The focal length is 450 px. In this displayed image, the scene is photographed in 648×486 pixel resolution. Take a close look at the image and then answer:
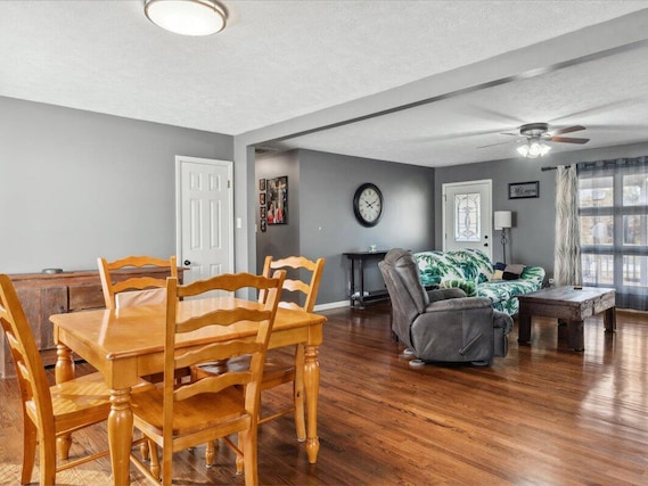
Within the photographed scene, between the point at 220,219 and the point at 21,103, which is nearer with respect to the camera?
the point at 21,103

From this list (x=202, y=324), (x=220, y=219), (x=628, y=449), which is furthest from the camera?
(x=220, y=219)

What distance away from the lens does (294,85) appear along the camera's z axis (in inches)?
149

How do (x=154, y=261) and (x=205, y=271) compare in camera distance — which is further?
(x=205, y=271)

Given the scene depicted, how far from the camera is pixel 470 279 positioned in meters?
5.81

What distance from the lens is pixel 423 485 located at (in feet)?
6.88

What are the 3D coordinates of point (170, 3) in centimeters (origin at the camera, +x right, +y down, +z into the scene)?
(-81, -125, 238)

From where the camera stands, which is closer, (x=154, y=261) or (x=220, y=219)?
(x=154, y=261)

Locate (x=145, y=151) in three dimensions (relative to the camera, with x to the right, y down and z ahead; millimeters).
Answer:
(-1938, -989, 4925)

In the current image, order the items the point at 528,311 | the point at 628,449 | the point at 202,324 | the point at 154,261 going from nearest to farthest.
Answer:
the point at 202,324, the point at 628,449, the point at 154,261, the point at 528,311

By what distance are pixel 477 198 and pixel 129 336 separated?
7.39 metres

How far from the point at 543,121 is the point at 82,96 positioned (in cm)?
476

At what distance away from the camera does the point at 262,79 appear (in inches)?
143

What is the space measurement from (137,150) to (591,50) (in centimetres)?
424

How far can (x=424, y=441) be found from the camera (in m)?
2.55

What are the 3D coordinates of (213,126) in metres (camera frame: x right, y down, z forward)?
(-1.28, -1.35, 5.23)

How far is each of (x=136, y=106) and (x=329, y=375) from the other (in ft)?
10.2

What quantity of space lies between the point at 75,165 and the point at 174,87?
1476 millimetres

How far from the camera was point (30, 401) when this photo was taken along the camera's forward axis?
202 centimetres

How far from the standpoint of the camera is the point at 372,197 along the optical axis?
25.2 ft

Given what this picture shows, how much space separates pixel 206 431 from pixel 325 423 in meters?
1.21

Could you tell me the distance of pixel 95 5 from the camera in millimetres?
2468

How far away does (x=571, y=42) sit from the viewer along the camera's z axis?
8.97ft
